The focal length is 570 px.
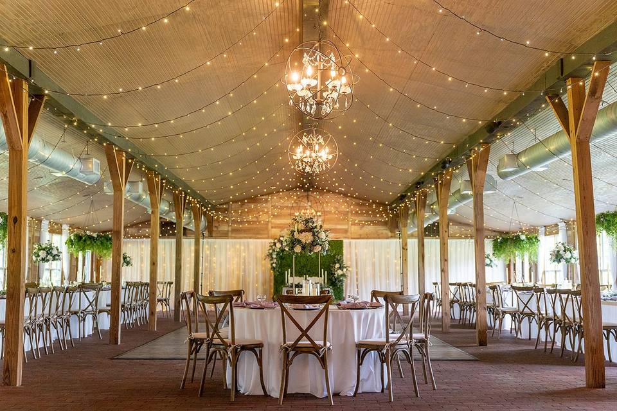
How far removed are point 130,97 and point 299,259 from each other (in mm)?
10572

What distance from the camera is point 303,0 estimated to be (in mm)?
7426

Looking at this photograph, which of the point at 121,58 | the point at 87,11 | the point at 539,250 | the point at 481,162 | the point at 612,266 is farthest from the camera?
the point at 539,250

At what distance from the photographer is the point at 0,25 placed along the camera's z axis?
5.93m

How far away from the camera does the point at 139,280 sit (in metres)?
20.5

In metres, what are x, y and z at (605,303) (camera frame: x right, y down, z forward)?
(4.46, 1.47, 8.59)

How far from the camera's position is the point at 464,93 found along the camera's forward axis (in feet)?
28.6

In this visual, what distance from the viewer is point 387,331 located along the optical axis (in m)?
5.77

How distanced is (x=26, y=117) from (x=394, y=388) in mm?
5249

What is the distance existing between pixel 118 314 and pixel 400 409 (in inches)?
248

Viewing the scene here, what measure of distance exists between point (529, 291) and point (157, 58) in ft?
26.4

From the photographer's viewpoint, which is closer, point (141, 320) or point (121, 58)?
point (121, 58)

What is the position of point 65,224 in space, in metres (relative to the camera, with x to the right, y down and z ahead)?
(-7.96, 0.62, 18.73)

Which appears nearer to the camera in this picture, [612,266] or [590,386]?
[590,386]

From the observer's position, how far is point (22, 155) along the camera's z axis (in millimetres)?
6652

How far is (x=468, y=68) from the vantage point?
7.79 metres

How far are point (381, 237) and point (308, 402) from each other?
15265 mm

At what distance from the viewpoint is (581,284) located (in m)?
6.59

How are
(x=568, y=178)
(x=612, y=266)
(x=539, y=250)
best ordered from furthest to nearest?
1. (x=539, y=250)
2. (x=612, y=266)
3. (x=568, y=178)

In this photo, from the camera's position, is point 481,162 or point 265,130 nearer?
point 481,162

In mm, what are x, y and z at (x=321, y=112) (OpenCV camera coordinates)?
(146, -1078, 6645)

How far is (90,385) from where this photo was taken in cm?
653

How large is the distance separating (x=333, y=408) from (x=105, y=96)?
18.3 ft
